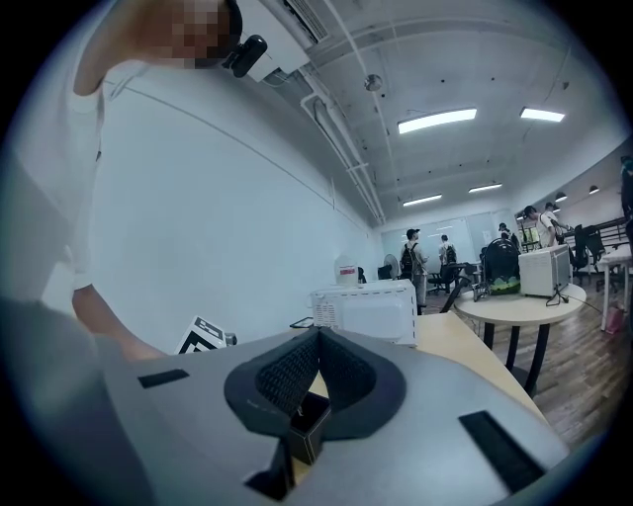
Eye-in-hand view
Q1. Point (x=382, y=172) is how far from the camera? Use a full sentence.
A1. The camera is separated from point (x=382, y=172) by 3.963 metres.

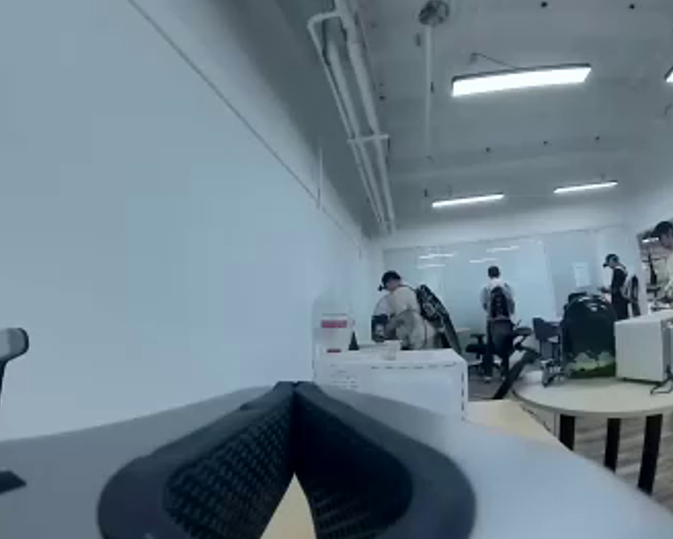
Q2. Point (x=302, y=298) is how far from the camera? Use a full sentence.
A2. The camera is separated from point (x=302, y=298) by 2.214 metres.

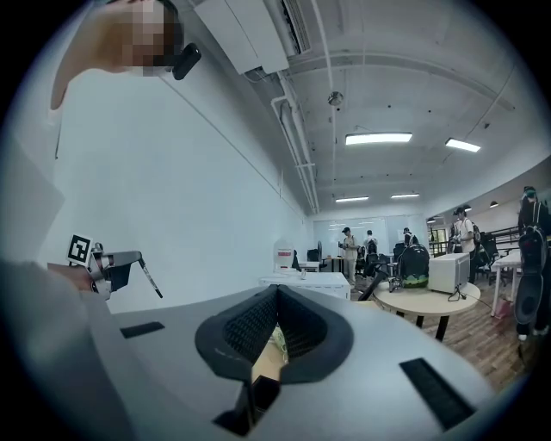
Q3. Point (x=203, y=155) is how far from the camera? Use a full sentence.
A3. The camera is separated from point (x=203, y=155) by 0.838 metres.

